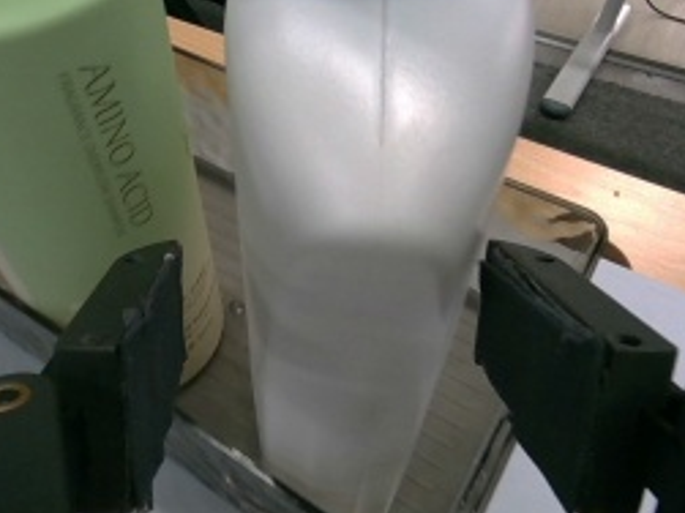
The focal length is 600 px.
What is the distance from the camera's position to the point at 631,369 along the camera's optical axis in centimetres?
7.4

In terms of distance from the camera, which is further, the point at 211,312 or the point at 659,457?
the point at 211,312

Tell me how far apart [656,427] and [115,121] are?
0.134 meters

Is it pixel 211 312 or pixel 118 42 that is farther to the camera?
pixel 211 312

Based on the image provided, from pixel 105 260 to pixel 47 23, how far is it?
79 mm

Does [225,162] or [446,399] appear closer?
[446,399]

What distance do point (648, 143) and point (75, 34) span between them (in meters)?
1.406

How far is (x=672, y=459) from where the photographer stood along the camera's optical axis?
0.074 metres

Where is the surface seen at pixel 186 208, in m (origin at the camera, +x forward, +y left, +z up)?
(0.198, 0.053, 0.016)

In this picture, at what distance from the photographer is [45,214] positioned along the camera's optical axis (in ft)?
0.521

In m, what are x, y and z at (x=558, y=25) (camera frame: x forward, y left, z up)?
(1.590, -0.552, 0.598)

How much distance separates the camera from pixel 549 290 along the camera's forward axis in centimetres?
8.8

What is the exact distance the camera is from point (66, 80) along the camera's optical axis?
0.132 meters

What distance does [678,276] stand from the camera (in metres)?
0.343

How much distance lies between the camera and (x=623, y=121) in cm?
137.1

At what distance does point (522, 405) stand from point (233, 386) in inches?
7.71

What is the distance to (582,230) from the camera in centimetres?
24.4

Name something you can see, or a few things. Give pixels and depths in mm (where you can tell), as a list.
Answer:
- white bottle (369, 222)
- green bottle (45, 99): 132 mm
